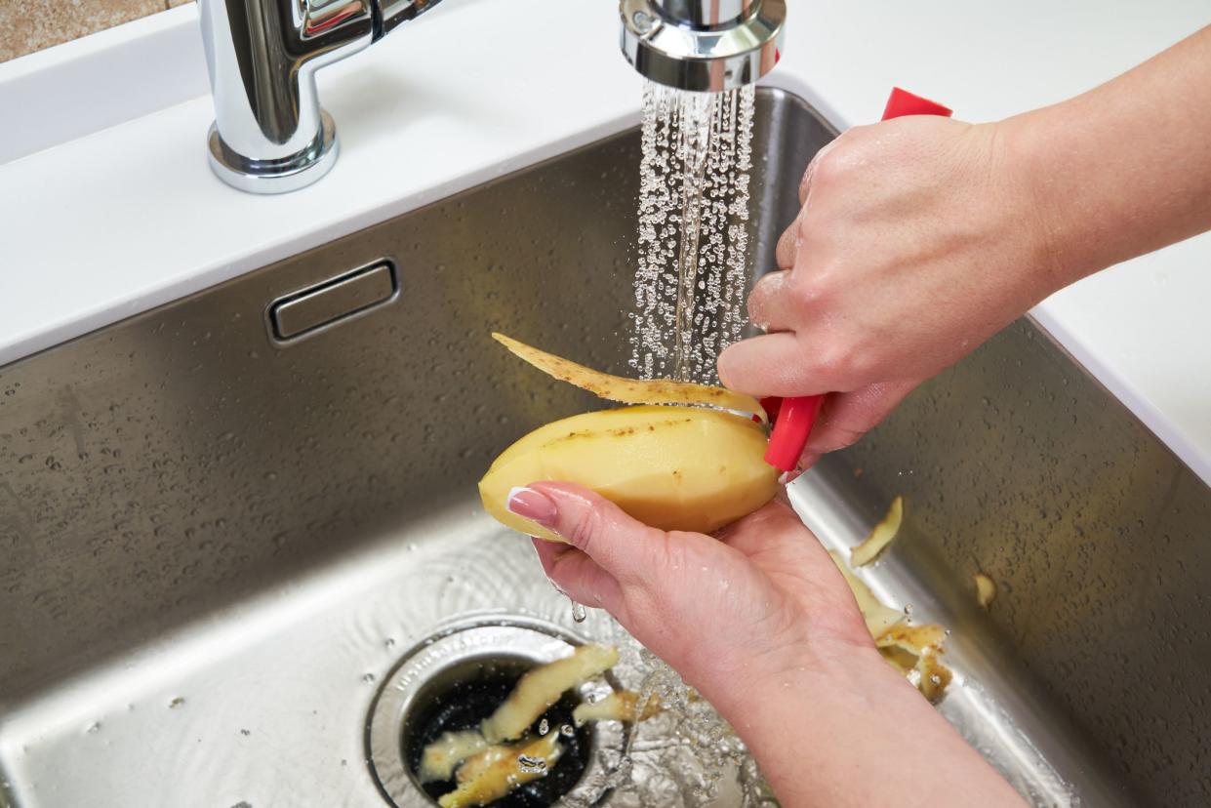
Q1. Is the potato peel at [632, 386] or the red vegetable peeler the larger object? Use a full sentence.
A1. Between the red vegetable peeler and the potato peel at [632, 386], the physically larger object is the red vegetable peeler.

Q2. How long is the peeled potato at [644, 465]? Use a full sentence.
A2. Measured along its longest side, the peeled potato at [644, 465] is about 9.6 cm.

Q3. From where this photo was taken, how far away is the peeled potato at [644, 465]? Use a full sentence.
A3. The camera sees the peeled potato at [644, 465] at a depth of 67.0 cm.

